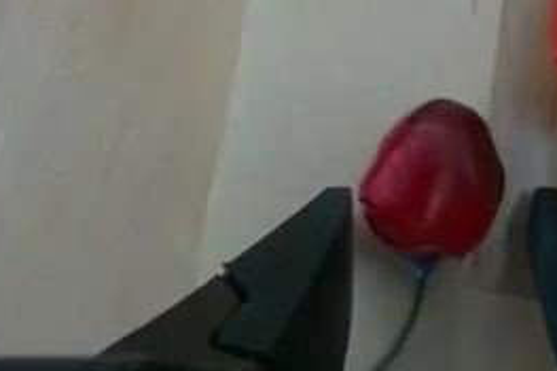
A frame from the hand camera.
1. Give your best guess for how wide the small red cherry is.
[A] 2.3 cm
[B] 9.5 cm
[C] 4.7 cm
[A] 2.3 cm
